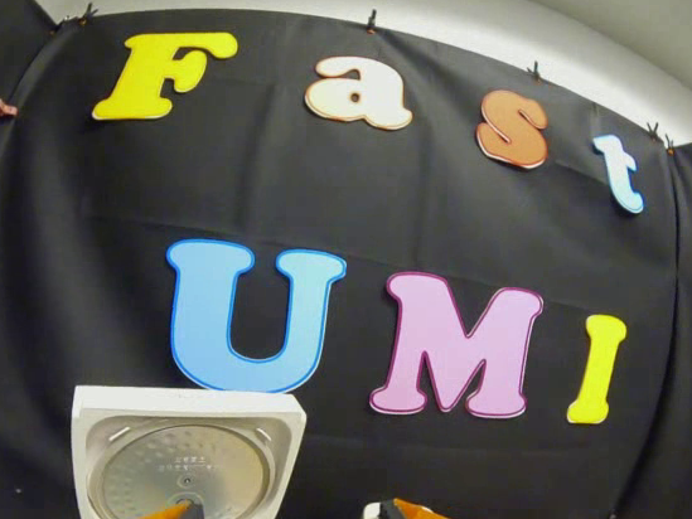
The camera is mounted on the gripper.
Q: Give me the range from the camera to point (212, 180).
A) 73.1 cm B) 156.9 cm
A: A
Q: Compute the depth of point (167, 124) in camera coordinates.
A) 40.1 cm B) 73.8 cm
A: B
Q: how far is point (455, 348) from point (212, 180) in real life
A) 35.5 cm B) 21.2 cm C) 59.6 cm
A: C
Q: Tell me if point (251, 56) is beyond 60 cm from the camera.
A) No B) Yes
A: B
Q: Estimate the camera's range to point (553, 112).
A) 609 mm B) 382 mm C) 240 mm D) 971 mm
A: D
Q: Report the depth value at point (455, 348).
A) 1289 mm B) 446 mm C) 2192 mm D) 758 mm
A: D
